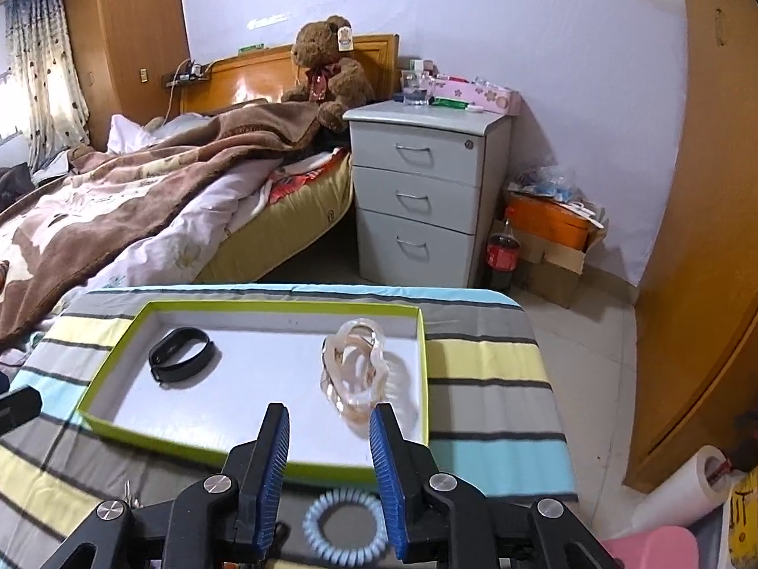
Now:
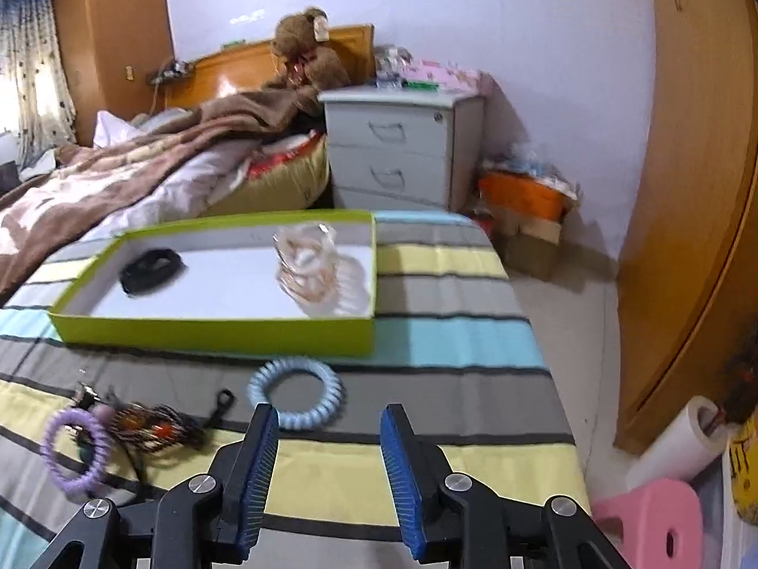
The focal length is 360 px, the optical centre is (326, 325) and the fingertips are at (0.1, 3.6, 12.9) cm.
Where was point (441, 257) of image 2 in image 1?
[486, 356]
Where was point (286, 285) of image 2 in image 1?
[333, 401]
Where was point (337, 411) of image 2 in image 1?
[386, 547]
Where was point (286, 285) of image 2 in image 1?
[332, 400]
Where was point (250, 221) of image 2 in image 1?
[287, 305]
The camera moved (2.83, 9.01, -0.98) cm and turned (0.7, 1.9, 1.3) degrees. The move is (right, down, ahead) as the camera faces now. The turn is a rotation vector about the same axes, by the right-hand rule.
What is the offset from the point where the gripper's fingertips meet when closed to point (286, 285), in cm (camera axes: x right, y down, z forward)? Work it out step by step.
Match in image 1: (333, 401)
Lens distortion: small
Corrected for the turn = (333, 401) rotated by (-0.7, -1.9, -1.3) degrees = (323, 406)
Parallax in y = 406 - 285 = 121 px
Pixels from centre = 406 - 325 = 81 px
Depth = (focal length × move down - pixels from centre × move ahead) / parallax = (360 × 9.01 - 81 × (-0.98)) / 121 = (3243.6 - (-79.38)) / 121 = 3322.98 / 121 = 27.5 cm
Right of the camera = (x - centre x) × depth / focal length = (286 - 326) × 27.5 / 360 = -3.1 cm
Down from the camera = (y - centre y) × depth / focal length = (285 - 325) × 27.5 / 360 = -3.1 cm
Offset = (right, down, depth) - fingertips = (-3.1, -3.1, 27.5) - (0.1, 3.6, 12.9) = (-3.2, -6.7, 14.6) cm
If I closed now, would that point be between the fingertips? no
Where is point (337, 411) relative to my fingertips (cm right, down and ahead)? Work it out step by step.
Match in image 1: (386, 547)
Lens distortion: too large to triangulate
Estimated depth ≈ 20.3 cm
Right of the camera = (x - centre x) × depth / focal length = (337 - 326) × 20.3 / 360 = 0.6 cm
Down from the camera = (y - centre y) × depth / focal length = (411 - 325) × 20.3 / 360 = 4.8 cm
Offset = (right, down, depth) - fingertips = (0.6, 4.8, 20.3) - (0.1, 3.6, 12.9) = (0.5, 1.2, 7.4) cm
If I closed now, would that point be between the fingertips? no
